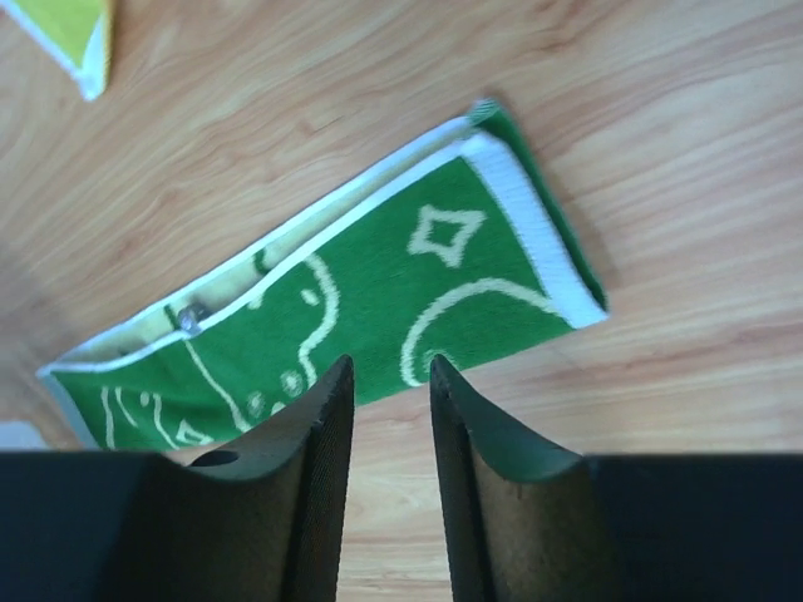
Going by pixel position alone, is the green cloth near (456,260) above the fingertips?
yes
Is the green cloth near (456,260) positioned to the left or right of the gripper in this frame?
right
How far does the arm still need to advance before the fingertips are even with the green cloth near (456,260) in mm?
98
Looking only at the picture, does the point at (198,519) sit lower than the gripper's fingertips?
yes
